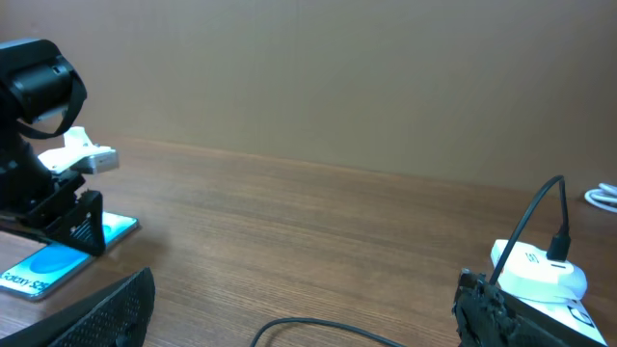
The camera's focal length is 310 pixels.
If the white adapter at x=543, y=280 stays put and the phone is nudged so they separate, which way is the phone nudged, left or right, as the camera sees it?
left
If an object at the centre and the white adapter were listed from right to left, would the white adapter be listed after or before the centre object?
before
